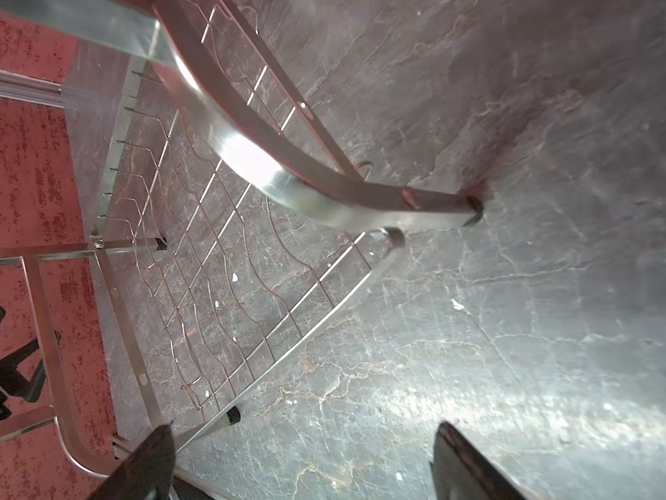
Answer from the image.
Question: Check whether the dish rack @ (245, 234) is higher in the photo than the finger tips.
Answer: Yes.

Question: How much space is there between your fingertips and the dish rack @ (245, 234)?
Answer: The dish rack @ (245, 234) sits 0.245 metres from the gripper's fingertips.

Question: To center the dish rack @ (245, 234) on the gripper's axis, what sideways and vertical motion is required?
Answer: To line the gripper up with the dish rack @ (245, 234) in its own frame, it should move 0.056 metres left and 0.033 metres down.

